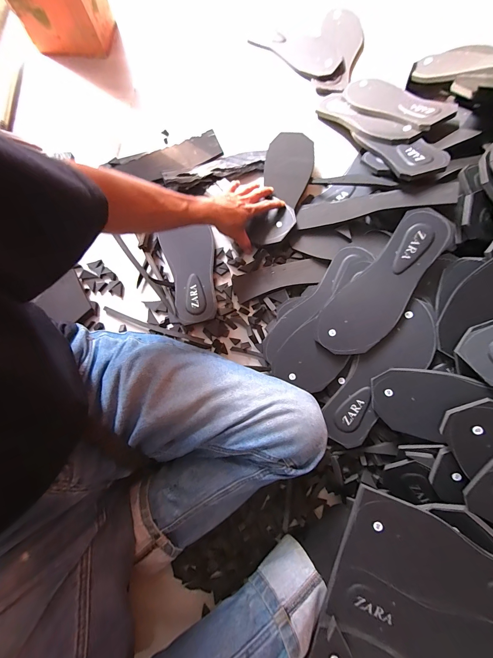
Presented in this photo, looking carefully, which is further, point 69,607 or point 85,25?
point 85,25

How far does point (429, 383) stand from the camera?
0.388m

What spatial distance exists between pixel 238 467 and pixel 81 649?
24.5 cm

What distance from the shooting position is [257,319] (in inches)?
20.78

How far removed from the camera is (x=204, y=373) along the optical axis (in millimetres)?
398

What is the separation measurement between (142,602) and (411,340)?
588 mm

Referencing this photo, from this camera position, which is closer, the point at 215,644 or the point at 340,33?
the point at 215,644

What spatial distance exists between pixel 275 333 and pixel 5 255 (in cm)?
38.1

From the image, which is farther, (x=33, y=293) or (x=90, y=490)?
(x=90, y=490)

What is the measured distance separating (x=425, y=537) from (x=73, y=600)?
0.422 m

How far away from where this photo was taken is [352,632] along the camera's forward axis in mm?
346

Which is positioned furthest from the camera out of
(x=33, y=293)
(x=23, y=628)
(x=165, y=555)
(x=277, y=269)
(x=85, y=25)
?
(x=85, y=25)

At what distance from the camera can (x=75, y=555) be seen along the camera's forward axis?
33.5 cm

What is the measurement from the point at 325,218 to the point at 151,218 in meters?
0.315

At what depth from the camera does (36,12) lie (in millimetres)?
611

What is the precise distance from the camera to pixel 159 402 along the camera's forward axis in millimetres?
382

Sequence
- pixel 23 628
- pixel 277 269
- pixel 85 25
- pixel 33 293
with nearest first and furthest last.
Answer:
pixel 33 293
pixel 23 628
pixel 277 269
pixel 85 25

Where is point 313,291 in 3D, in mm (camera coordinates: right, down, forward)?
(120, -67, 498)

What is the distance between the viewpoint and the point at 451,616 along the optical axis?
33.1 cm

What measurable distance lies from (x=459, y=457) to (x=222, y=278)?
466mm

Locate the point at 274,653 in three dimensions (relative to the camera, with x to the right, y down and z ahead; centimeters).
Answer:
(3.3, 38.8, 33.2)

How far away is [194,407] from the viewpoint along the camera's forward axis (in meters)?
0.379

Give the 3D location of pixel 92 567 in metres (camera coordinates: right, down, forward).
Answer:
(-0.193, 0.297, 0.347)
